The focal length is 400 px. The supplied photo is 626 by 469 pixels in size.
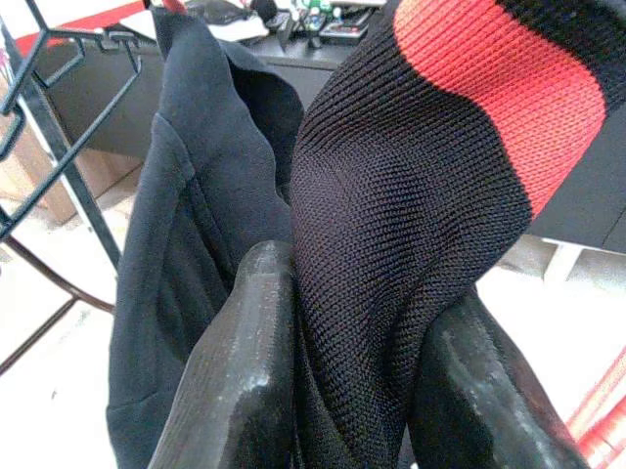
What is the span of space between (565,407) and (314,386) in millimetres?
915

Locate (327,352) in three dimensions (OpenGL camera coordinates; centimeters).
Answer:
(0.1, -1.9, -6.3)

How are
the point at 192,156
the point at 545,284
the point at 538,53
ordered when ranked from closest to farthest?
the point at 538,53, the point at 192,156, the point at 545,284

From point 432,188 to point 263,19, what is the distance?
99.0cm

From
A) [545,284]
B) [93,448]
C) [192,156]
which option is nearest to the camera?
[192,156]

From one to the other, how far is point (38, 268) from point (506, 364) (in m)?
1.00

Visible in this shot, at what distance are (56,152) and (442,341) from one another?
1.681ft

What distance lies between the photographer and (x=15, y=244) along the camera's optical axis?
2.629ft

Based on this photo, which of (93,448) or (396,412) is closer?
(396,412)

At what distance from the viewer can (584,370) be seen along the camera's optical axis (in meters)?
0.82

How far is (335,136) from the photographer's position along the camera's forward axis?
68mm

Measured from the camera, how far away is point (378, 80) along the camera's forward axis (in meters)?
0.06

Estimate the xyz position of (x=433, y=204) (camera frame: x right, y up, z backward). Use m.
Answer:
(0.019, 0.005, -0.064)

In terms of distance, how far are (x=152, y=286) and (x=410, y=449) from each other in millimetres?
118

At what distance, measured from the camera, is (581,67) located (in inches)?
2.22

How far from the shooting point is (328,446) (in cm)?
6.3

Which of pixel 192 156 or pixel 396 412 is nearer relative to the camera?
pixel 396 412

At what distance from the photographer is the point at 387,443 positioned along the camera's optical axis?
64mm

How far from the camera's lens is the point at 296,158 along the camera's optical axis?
0.07 m

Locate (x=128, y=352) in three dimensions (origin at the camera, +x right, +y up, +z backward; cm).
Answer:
(-7.7, -4.8, -15.8)

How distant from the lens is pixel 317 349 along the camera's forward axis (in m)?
0.06

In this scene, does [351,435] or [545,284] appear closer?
[351,435]
